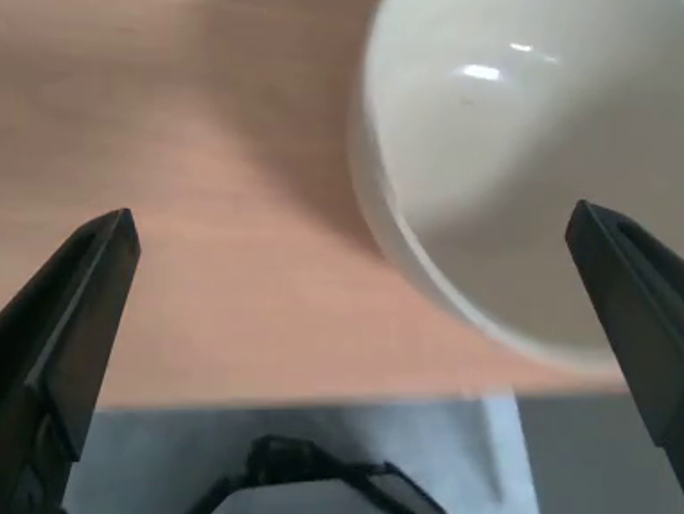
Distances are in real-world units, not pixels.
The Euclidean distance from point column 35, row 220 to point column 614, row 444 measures 90.1 cm.
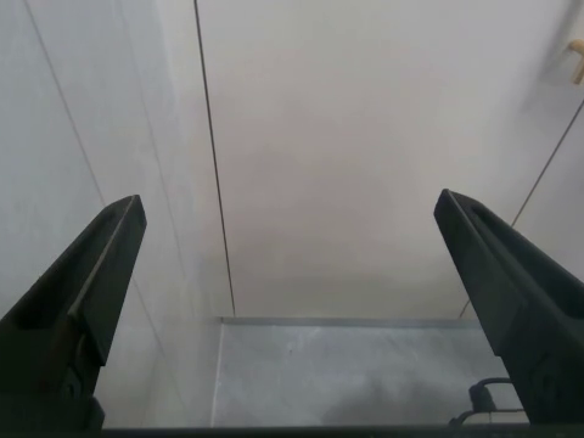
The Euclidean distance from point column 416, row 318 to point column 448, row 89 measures 51.5 cm.
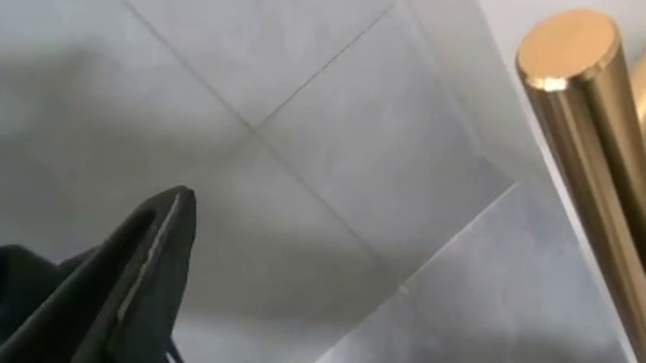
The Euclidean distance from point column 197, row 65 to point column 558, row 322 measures 56.8 cm.
